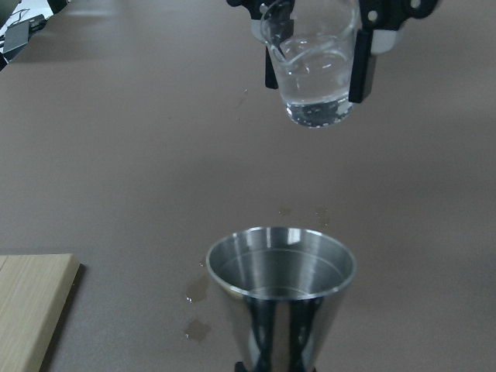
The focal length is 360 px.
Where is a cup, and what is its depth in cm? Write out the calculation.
Position in the image: (307, 34)
Edges: (272, 63), (352, 63)
Span in the image = 352 - 272 = 80 px
True span: about 4.0 cm
Distance from the camera = focal length * true span / span in the image = 360 * 4.0 / 80 = 18.0 cm
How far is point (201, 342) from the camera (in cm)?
27.7
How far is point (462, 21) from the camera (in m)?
0.592
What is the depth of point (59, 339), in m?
0.290
